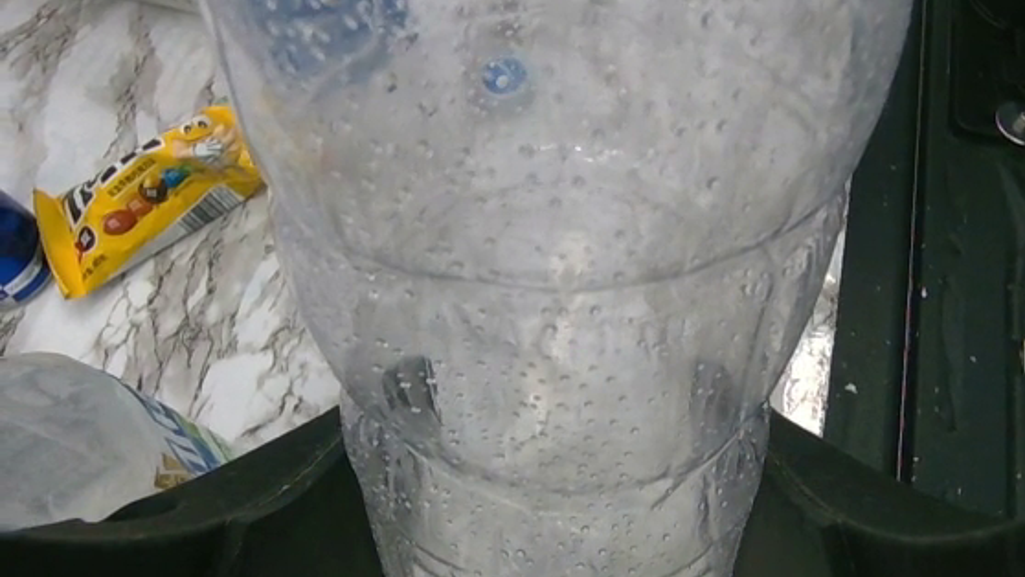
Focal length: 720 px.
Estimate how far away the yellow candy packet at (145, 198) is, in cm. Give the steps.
Physical size: about 4.5 cm
Edge pixels: (124, 157), (168, 244)
Size in the image = sqrt((168 - 124)^2 + (244 - 157)^2) = 97 px
Depth = focal length * physical size / size in the image = 720 * 4.5 / 97 = 33.4 cm
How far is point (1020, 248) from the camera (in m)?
0.351
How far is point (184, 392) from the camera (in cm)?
32.2
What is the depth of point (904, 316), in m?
0.343
